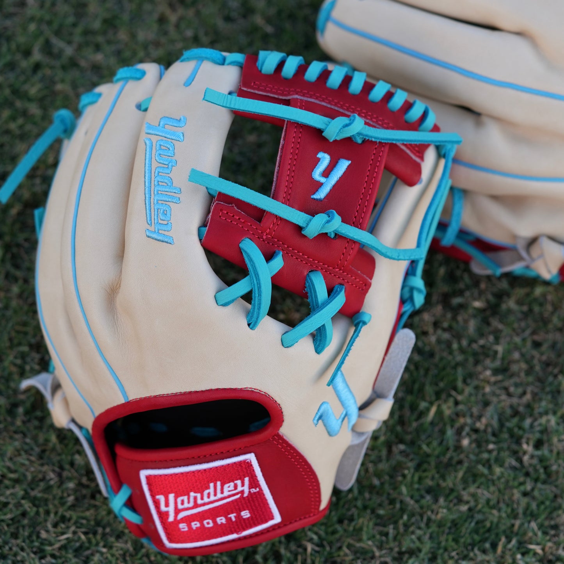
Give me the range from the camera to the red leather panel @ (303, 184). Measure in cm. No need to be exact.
48
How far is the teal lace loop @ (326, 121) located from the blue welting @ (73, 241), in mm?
168
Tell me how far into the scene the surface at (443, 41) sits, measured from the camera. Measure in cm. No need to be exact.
56
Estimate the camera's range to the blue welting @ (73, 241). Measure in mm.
500
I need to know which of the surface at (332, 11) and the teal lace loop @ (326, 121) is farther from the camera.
surface at (332, 11)
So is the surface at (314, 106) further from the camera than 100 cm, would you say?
No
